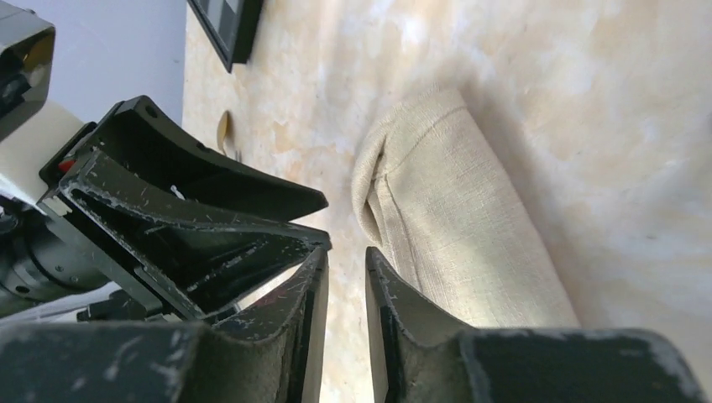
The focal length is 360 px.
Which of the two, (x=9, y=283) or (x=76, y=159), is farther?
(x=9, y=283)

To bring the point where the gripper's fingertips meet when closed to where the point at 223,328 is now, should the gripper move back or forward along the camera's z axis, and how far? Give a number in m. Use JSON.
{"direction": "back", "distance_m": 0.080}

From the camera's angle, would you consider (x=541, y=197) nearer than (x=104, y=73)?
Yes

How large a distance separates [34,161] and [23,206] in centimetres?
4.7

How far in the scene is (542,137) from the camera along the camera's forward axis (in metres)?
0.148

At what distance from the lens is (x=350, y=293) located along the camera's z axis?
0.265m

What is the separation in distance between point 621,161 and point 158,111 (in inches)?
8.69

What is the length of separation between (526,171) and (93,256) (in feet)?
0.651

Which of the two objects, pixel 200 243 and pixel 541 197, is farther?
pixel 200 243

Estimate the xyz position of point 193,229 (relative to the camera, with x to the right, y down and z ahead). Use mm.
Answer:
(-75, 12, 167)

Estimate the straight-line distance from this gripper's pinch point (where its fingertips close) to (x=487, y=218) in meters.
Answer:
0.062

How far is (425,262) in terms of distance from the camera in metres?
0.184

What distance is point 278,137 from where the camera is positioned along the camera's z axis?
328 millimetres

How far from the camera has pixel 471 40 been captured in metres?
0.169

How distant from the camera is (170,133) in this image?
0.199 m

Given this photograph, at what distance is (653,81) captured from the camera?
0.389 ft

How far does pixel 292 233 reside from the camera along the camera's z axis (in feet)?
0.630

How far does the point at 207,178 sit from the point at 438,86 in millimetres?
139

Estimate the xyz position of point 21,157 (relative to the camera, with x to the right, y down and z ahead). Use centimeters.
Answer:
(-14.3, -2.0, 15.3)

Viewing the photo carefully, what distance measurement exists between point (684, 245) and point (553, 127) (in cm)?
5.9

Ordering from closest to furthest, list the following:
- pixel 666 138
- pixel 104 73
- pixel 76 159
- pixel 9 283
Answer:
1. pixel 666 138
2. pixel 76 159
3. pixel 9 283
4. pixel 104 73

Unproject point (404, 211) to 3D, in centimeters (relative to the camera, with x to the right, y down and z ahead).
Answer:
(2.5, 0.4, 18.8)

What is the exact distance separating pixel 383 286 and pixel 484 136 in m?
0.102

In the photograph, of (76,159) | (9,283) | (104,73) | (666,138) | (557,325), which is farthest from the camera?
(104,73)

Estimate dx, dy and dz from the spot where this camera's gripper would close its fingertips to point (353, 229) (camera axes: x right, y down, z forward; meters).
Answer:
(0.002, -0.003, 0.106)

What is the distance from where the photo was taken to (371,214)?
0.699 feet

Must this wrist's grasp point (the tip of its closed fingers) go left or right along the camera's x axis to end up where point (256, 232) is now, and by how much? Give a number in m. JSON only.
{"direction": "left", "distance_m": 0.047}
